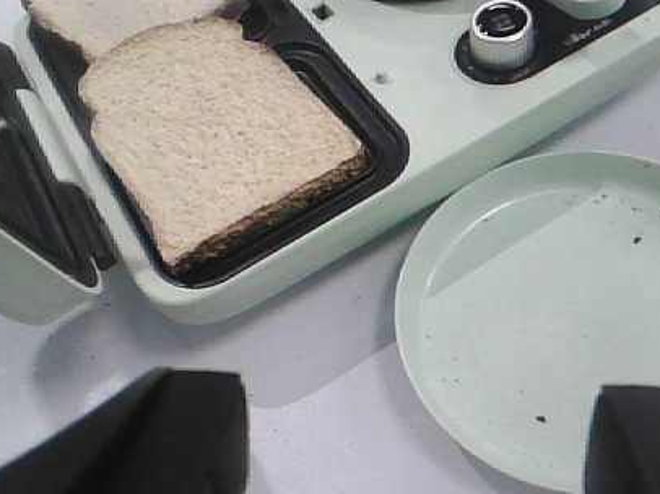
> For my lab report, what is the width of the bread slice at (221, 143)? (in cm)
10.1 centimetres
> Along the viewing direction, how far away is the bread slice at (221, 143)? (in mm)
392 millimetres
